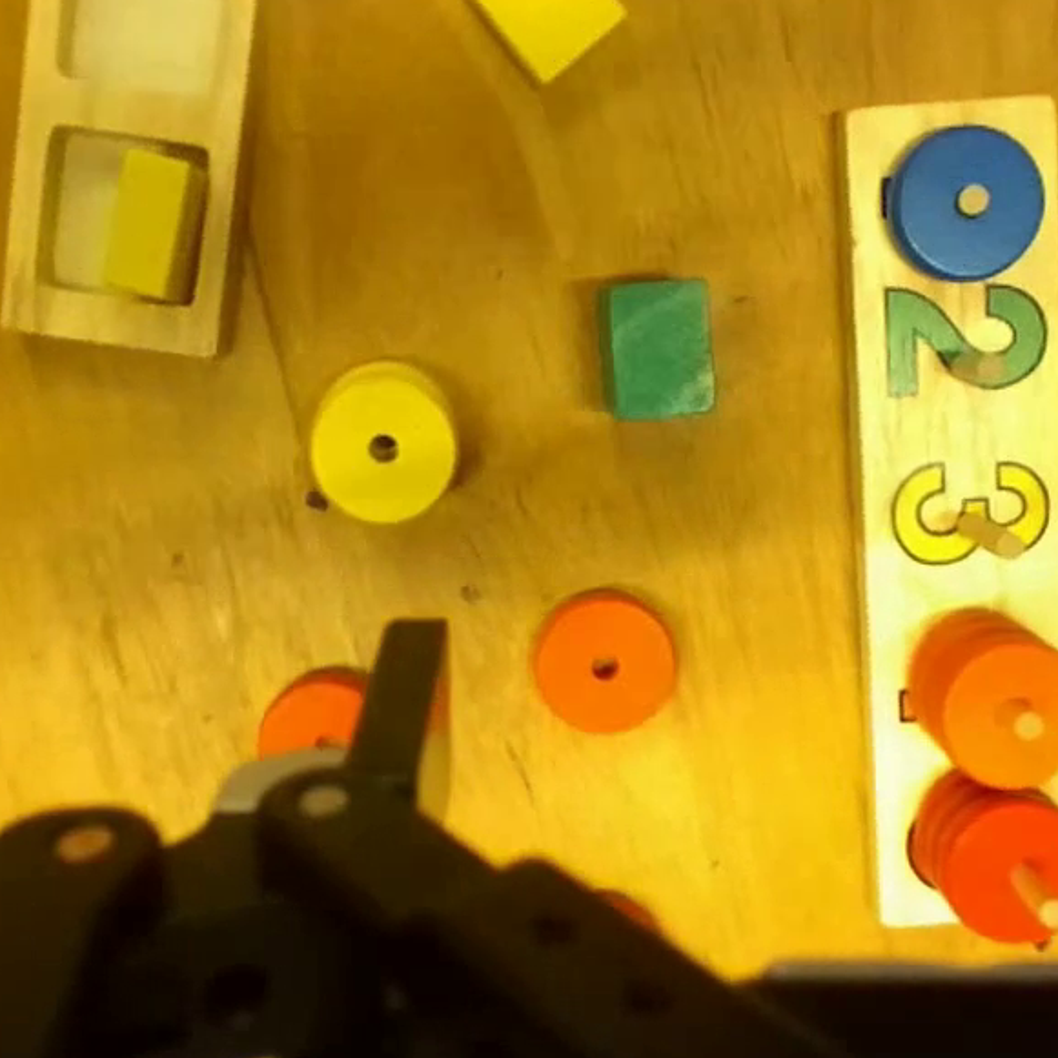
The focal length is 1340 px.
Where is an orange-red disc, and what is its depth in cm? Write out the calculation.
Pixel: (607, 651)
Edge pixels: (553, 611), (655, 713)
Size in pixels = sqrt((655 - 553)**2 + (713 - 611)**2) = 144 px
Actual size ~ 3.8 cm
Distance from the camera = focal length * actual size / size in pixels = 1340 * 3.8 / 144 = 35.4 cm
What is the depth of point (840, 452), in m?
0.352
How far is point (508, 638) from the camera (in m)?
0.356
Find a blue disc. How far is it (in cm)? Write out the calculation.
Pixel: (964, 235)
Edge pixels: (909, 260), (1022, 147)
Size in pixels = sqrt((1022 - 909)**2 + (260 - 147)**2) = 160 px
Actual size ~ 3.9 cm
Distance from the camera = focal length * actual size / size in pixels = 1340 * 3.9 / 160 = 32.7 cm
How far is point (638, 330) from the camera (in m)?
0.313
